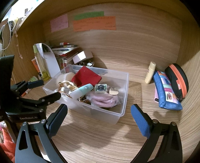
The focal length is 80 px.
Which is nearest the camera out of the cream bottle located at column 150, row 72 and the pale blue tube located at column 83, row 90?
pale blue tube

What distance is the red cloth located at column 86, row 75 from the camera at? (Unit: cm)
24.3

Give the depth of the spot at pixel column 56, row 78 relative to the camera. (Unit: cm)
26.1

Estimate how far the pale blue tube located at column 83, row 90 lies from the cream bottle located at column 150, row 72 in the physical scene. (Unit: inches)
10.7

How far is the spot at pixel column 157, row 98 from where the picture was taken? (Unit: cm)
21.9

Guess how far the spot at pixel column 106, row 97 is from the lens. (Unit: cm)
18.7

